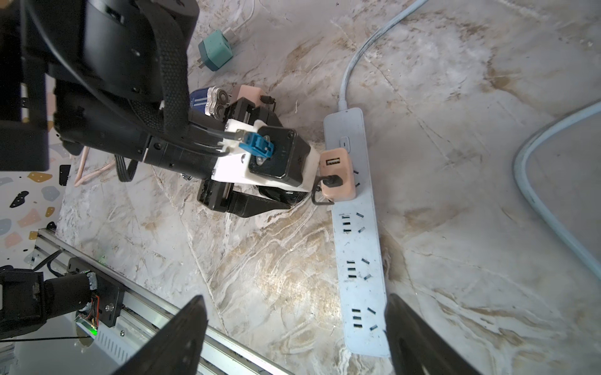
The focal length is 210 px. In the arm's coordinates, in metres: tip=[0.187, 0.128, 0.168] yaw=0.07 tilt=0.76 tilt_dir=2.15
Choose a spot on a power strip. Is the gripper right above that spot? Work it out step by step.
Power strip: pixel (358, 260)
Spot straight below the gripper: (350, 263)
Error right in the image ≈ 0.007 m
Error up in the image ≈ 0.004 m
Image right, in the arm's axes = (cos(yaw), sin(yaw)) = (cos(0.07), sin(0.07)) = (0.998, 0.070)
Image up, in the arm's axes = (-sin(yaw), cos(yaw)) = (-0.070, 0.998)
Move = error right * image right + error up * image up = 0.007 * (0.998, 0.070) + 0.004 * (-0.070, 0.998) = (0.007, 0.004) m
Goal = tip + move = (0.187, 0.128) + (0.007, 0.004) = (0.194, 0.132) m
Distance to move = sqrt(0.007^2 + 0.004^2) = 0.008 m
Lined up (within 0.02 m)? 0.008 < 0.02, so yes
